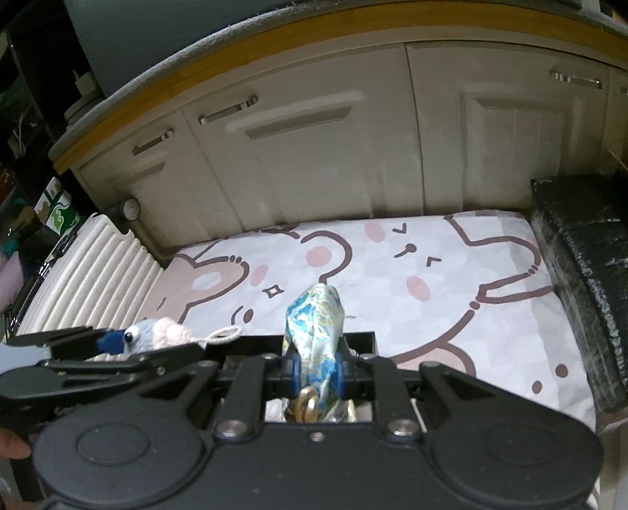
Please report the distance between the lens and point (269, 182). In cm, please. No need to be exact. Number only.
47
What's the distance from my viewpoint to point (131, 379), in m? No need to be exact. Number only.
0.11
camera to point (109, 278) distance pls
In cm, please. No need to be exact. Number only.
46
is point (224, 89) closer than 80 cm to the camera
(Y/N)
Y.
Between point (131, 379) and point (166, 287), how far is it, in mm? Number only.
483
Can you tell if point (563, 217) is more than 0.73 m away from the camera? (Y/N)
N.
